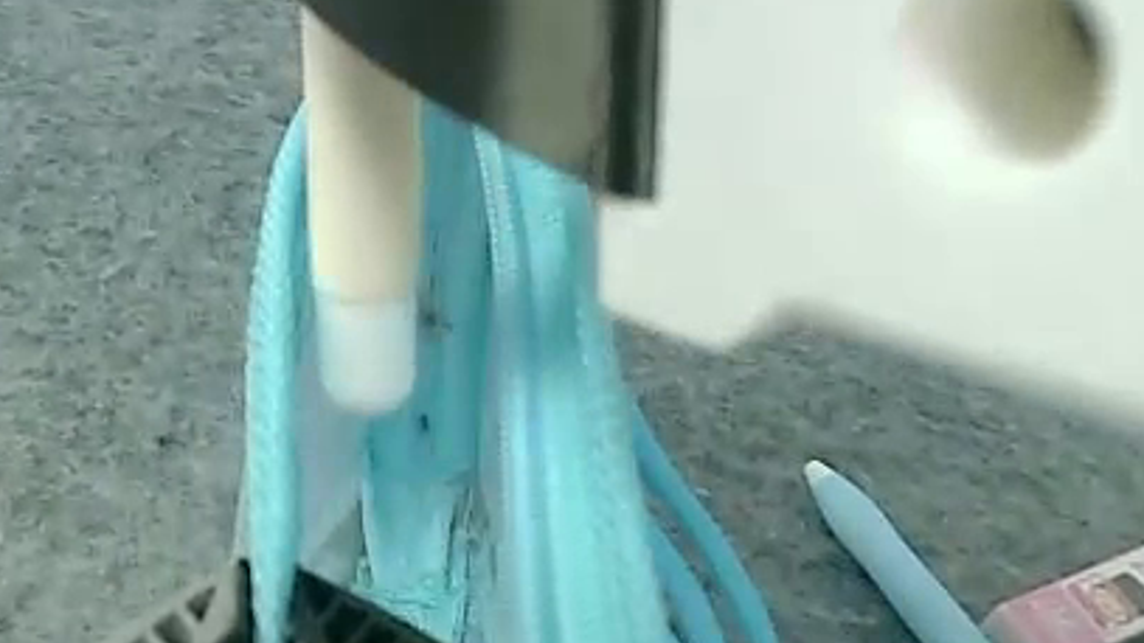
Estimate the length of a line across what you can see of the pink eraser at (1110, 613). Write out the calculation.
Actual size ~ 2.1 cm
Edge pixels: (1089, 568), (1124, 641)
Size in pixels = sqrt((1124 - 1089)**2 + (641 - 568)**2) = 81 px
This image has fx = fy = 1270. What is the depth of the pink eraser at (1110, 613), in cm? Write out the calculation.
Distance = focal length * actual size / size in pixels = 1270 * 2.1 / 81 = 32.9 cm
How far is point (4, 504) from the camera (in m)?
0.353
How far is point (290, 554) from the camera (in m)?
0.138
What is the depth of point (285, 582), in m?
0.135
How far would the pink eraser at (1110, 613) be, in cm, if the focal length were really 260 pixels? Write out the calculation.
Distance = focal length * actual size / size in pixels = 260 * 2.1 / 81 = 6.7 cm
